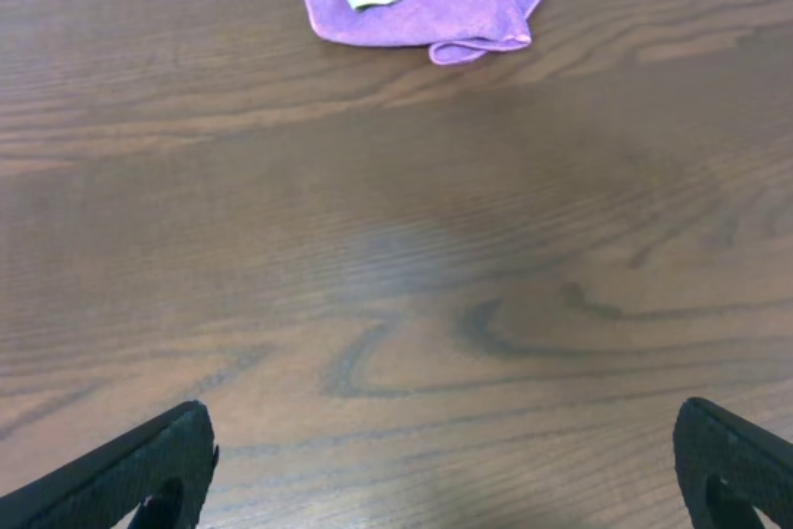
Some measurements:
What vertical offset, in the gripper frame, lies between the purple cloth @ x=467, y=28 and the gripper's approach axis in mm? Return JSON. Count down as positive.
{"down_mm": -83}
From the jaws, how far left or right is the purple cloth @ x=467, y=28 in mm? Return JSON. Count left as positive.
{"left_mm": -23}
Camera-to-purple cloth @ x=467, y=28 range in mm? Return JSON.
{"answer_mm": 379}
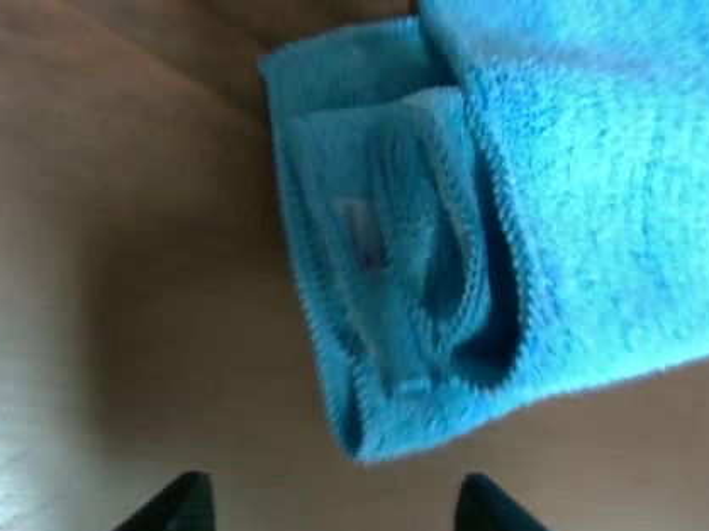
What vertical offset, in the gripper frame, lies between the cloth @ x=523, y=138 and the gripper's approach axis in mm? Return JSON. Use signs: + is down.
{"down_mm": -51}
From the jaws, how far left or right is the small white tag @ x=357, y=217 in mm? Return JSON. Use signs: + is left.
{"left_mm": -7}
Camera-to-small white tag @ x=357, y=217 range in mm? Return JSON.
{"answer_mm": 135}
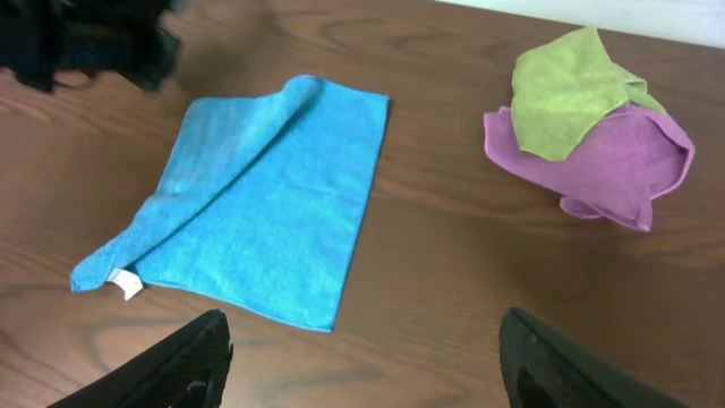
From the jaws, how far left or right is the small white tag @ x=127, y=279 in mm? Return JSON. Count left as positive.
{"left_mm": 244}
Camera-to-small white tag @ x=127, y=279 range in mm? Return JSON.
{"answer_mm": 381}
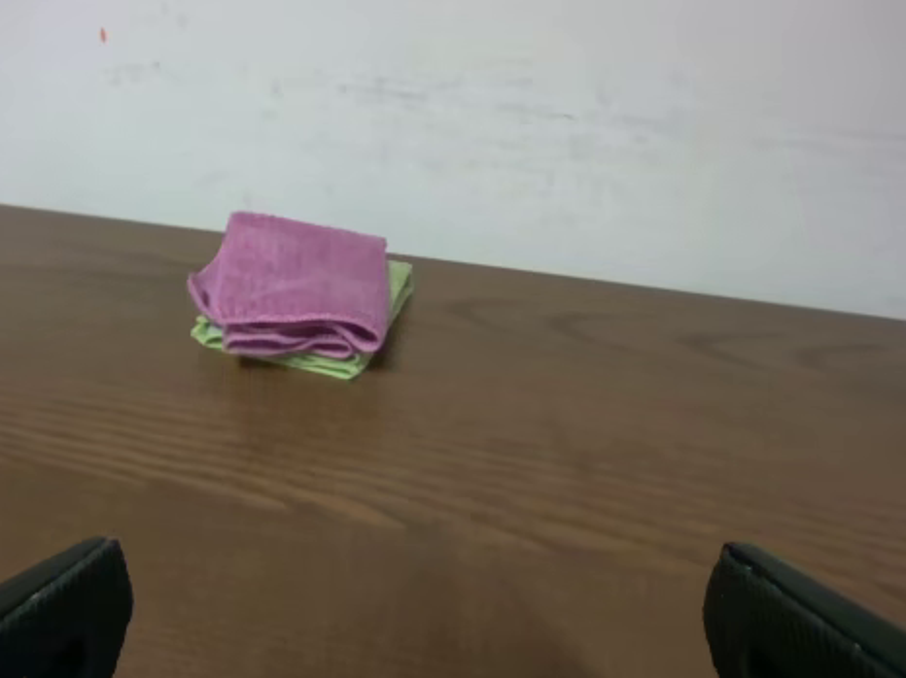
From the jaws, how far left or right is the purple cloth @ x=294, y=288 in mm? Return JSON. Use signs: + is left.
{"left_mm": 80}
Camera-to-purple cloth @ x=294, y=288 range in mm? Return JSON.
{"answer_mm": 422}
